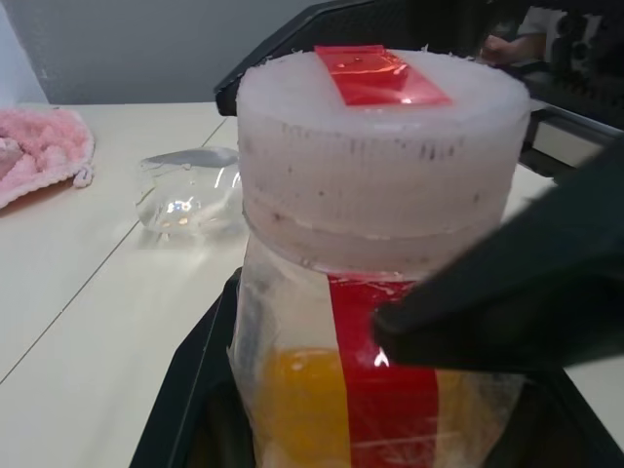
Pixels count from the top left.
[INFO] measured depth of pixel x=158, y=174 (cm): 30.6
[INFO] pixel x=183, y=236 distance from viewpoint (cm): 32.3
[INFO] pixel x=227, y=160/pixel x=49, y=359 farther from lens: pixel x=227, y=160
